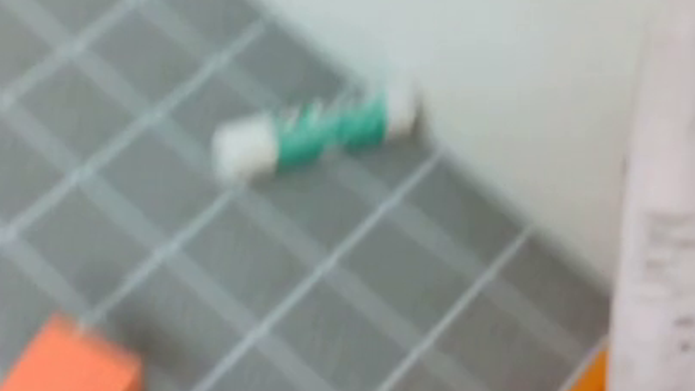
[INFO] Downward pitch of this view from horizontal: 57°
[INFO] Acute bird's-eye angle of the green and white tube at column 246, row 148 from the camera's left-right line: 18°
